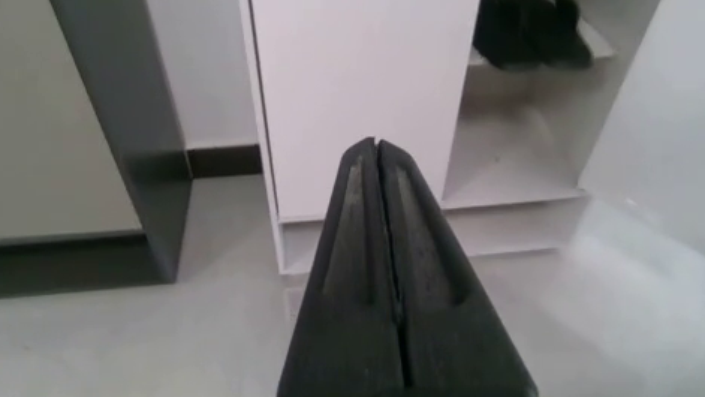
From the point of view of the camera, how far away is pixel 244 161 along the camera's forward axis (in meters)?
1.004

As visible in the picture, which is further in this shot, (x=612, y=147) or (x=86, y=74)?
(x=612, y=147)

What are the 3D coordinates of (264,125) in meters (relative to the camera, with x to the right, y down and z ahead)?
(-0.113, -0.094, 0.615)

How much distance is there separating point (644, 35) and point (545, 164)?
0.878 ft

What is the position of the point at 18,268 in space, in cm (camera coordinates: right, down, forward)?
(-55.4, 11.7, 79.2)

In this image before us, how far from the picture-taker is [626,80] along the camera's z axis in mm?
662

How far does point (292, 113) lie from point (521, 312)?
50.4 cm

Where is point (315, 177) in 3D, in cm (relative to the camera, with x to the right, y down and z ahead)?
(-5.4, -3.1, 69.7)

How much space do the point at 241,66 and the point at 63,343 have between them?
0.536m

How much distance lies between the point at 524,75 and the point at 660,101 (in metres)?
0.320

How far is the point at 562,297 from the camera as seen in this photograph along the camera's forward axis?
84.0 centimetres

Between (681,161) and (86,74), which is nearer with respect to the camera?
(86,74)

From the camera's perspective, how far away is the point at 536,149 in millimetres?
864

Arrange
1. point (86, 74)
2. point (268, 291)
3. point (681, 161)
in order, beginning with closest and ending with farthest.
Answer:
point (86, 74), point (681, 161), point (268, 291)

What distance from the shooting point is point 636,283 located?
0.861m

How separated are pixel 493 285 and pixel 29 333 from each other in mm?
755

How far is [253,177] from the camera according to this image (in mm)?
1008

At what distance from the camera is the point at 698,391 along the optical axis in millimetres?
748

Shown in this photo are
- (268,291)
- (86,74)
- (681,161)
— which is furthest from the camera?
(268,291)

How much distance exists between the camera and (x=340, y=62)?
57.1 cm

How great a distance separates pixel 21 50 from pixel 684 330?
1018 mm

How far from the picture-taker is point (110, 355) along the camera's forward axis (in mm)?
736

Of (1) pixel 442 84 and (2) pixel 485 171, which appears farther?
(2) pixel 485 171
